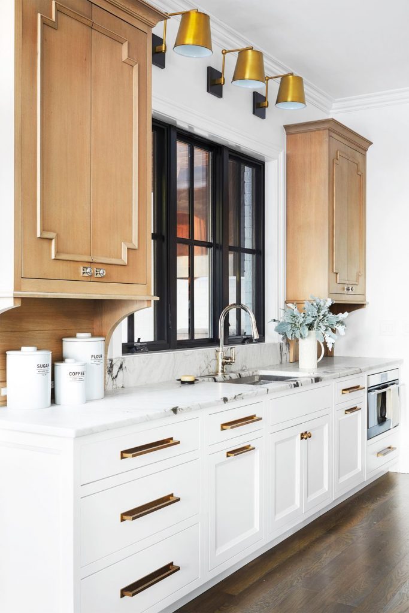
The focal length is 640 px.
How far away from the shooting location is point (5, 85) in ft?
6.54

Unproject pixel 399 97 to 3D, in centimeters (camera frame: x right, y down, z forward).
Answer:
(142, -153, 467)

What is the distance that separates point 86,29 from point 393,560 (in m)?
2.62

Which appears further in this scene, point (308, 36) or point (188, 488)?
point (308, 36)

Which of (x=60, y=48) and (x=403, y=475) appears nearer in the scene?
(x=60, y=48)

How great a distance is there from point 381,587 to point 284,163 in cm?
274

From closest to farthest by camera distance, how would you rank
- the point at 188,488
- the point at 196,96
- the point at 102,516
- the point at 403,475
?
1. the point at 102,516
2. the point at 188,488
3. the point at 196,96
4. the point at 403,475

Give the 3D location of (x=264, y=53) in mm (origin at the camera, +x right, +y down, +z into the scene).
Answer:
(373, -1575, 3973)

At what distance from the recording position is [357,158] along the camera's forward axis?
462 centimetres

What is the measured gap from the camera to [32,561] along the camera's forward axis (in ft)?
6.56

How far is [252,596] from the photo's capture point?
2613 millimetres

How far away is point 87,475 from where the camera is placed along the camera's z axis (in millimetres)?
1958

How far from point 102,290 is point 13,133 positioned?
63 centimetres

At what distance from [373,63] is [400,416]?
247 centimetres

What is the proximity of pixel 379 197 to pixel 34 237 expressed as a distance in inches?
131

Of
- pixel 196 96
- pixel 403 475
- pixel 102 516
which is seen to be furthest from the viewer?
pixel 403 475

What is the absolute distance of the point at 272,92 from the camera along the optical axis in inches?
166

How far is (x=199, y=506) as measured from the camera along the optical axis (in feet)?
8.17

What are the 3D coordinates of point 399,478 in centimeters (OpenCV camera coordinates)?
(137, 121, 450)

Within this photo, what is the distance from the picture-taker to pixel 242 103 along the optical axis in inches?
153

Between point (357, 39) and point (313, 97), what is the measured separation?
2.80 feet

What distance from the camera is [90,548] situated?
77.6 inches

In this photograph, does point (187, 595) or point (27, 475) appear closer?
point (27, 475)
